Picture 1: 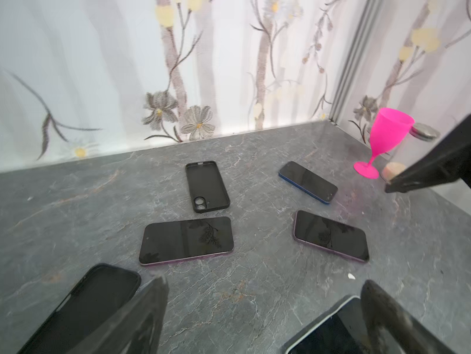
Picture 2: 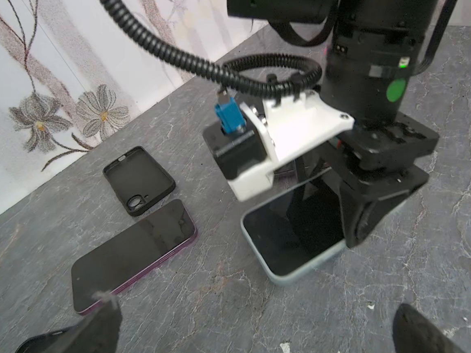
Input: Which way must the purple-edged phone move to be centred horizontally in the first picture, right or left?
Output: left
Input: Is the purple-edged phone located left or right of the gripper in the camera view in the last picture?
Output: left
